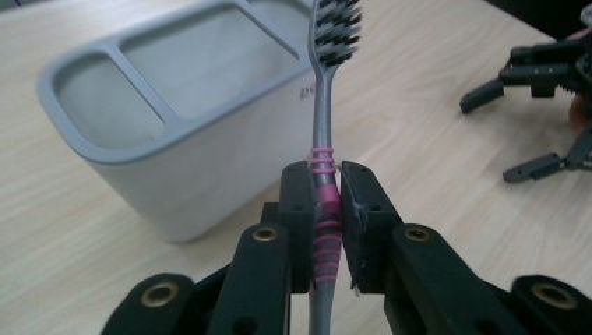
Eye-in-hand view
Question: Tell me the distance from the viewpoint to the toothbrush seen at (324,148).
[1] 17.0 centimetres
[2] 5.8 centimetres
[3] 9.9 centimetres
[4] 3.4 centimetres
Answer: 3

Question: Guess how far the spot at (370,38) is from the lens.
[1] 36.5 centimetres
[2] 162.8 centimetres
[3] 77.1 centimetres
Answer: 1

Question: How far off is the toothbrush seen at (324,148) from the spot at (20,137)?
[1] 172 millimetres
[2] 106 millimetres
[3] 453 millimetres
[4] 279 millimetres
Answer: 4

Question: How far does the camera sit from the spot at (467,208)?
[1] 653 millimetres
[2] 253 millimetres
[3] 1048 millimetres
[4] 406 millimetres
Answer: 2

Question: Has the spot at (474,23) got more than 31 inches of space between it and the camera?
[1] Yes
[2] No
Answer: 2

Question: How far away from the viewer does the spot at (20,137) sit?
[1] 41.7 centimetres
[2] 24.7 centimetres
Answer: 2

